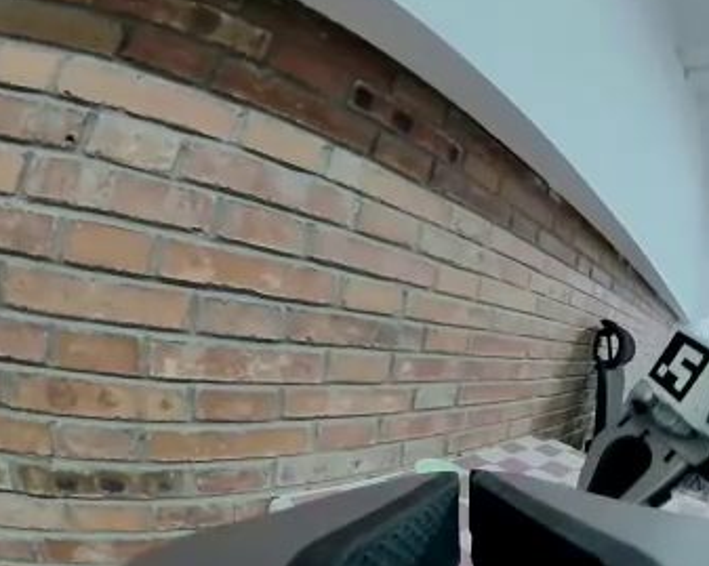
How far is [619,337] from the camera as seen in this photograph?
76.3cm

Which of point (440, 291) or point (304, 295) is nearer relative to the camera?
point (304, 295)

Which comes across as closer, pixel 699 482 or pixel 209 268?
pixel 699 482

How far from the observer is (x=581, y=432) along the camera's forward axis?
3.340ft

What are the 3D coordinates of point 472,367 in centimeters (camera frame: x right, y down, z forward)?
(25.2, 18.6, 64.7)

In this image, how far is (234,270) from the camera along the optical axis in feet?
1.425

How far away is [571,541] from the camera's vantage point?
0.045 m

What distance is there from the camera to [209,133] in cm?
40.5

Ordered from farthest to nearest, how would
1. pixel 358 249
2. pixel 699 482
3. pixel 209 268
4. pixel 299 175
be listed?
pixel 358 249 → pixel 299 175 → pixel 209 268 → pixel 699 482

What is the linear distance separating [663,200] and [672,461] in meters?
1.331

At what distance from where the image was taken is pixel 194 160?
401 millimetres

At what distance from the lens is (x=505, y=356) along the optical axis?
700 millimetres

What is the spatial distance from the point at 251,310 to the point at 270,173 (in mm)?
183

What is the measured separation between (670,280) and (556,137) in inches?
50.84

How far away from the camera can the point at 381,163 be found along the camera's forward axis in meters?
0.511

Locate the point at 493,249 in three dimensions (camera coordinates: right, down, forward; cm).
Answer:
(29.5, -7.9, 64.4)

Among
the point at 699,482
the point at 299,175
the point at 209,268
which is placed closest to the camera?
the point at 699,482

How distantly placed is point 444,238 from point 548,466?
624 mm

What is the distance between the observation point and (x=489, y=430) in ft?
2.299

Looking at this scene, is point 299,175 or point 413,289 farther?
point 413,289

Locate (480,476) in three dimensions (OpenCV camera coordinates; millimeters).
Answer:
(37, 63, 85)

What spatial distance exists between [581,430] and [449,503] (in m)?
1.414

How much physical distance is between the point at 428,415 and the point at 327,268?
361 mm
